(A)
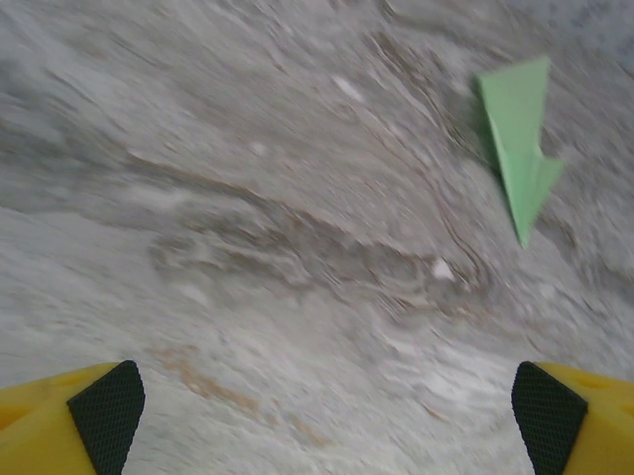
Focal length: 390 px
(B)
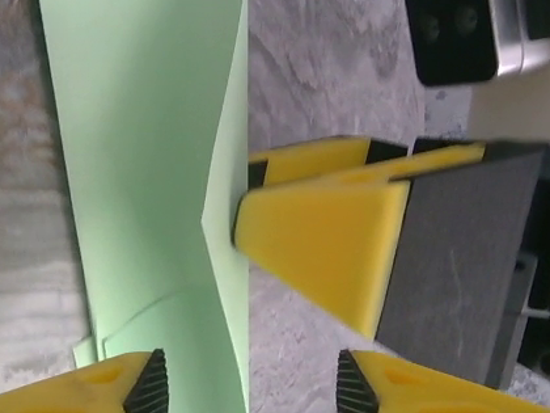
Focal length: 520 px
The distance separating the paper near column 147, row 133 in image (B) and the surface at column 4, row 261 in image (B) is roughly 5 cm.
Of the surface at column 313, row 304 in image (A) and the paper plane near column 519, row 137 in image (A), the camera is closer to the surface at column 313, row 304 in image (A).
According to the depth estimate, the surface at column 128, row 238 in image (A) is 23 cm from the camera.
